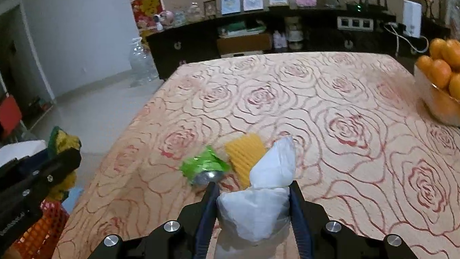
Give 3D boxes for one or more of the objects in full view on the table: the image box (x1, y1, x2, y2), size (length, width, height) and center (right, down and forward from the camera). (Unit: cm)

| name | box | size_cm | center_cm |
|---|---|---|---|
| green plastic wrapper | [179, 146, 230, 181] | [5.1, 5.0, 2.3] | [-3.3, 4.8, 25.1] |

